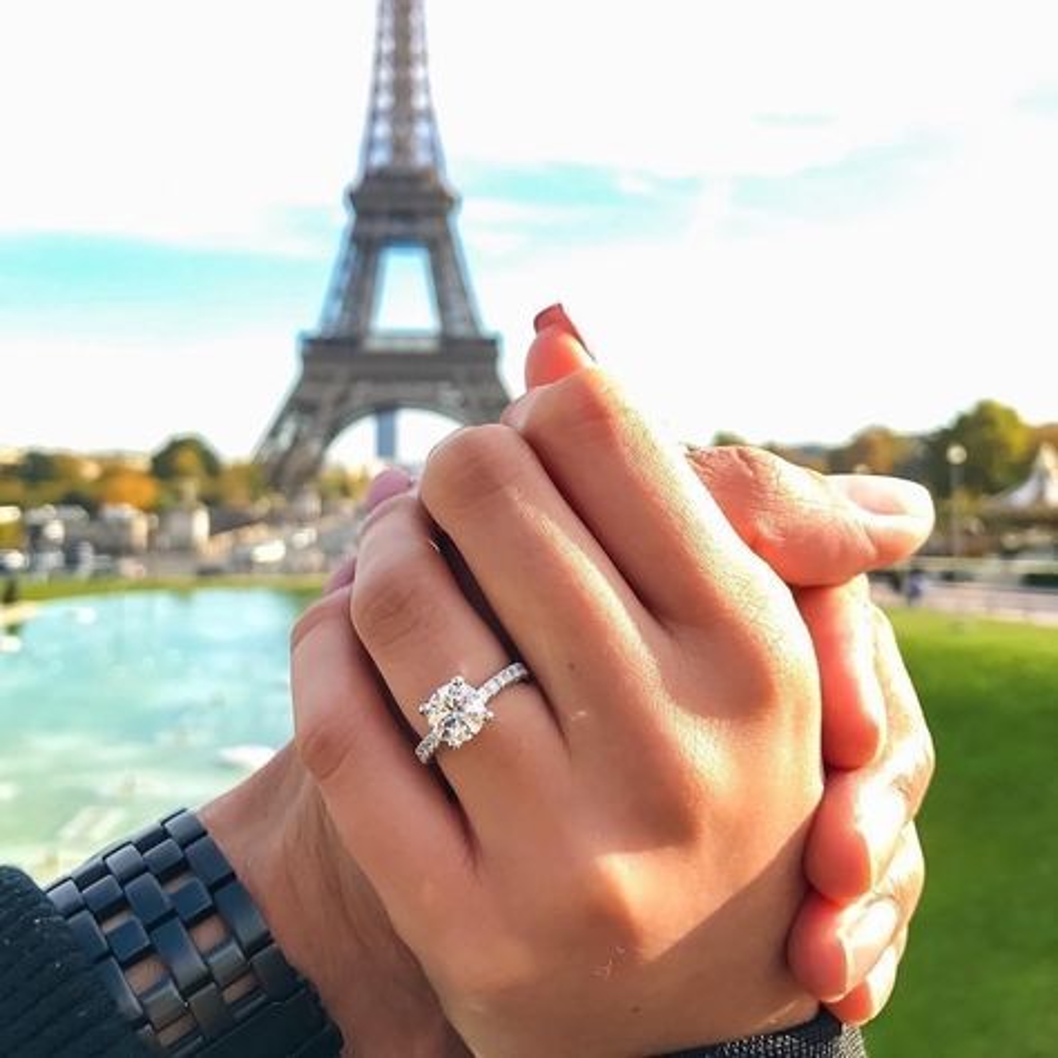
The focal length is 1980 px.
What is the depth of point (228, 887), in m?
0.335
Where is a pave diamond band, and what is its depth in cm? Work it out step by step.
Position in the image: (463, 710)
Opposite edges: (416, 748), (521, 664)
Apparent size = √((521 − 416)² + (748 − 664)²) = 134 px
Physical size ≈ 1.9 cm
Distance = focal length × physical size / apparent size = 1980 × 1.9 / 134 = 28.1 cm
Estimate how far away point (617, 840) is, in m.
0.278
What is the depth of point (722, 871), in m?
0.286
